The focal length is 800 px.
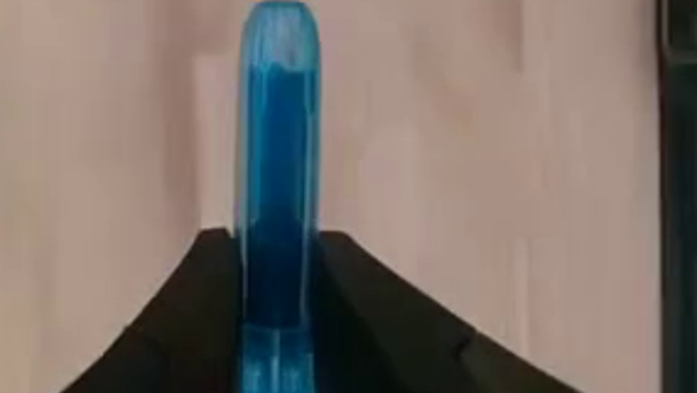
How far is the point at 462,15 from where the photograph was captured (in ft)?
1.122

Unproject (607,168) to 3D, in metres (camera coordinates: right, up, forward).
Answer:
(0.108, 0.013, 0.362)

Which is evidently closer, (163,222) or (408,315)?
(408,315)

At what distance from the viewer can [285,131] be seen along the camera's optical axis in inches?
3.86

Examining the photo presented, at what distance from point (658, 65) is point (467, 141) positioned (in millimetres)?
86

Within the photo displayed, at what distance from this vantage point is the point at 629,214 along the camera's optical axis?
0.367 metres

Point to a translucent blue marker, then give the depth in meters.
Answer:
(276, 131), 0.098 meters

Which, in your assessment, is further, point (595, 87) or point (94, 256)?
point (595, 87)

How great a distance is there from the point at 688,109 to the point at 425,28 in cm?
11.5

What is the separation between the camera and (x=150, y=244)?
333 millimetres

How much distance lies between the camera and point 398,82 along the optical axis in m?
0.341

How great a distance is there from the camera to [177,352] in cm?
7.0

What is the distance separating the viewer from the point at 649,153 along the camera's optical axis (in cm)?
36.4

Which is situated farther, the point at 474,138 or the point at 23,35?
the point at 474,138

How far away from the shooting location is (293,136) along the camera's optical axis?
0.098 metres

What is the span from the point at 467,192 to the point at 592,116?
2.44 inches

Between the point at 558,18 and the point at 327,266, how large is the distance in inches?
11.08

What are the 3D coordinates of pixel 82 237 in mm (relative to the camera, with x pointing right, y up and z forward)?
(-113, -18, 327)
